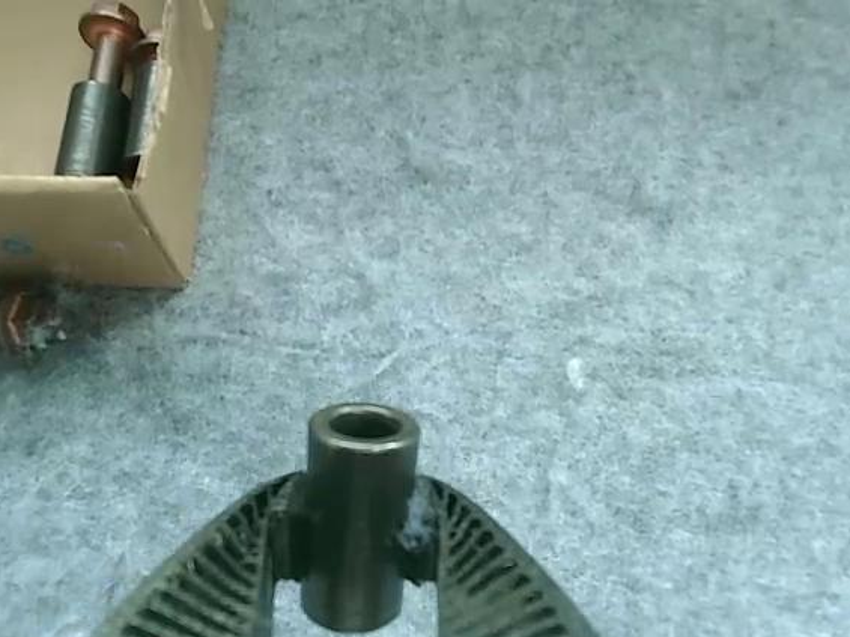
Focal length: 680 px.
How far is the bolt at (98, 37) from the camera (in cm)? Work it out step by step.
True size ≈ 1.9 cm
Endpoints: (79, 28), (130, 52)
Size in the image = sqrt((130 - 79)^2 + (52 - 28)^2) = 56 px
Depth = focal length * true size / size in the image = 680 * 1.9 / 56 = 23.1 cm
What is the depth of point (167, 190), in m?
0.182
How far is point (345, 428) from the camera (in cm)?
11.4
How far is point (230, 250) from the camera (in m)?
0.211
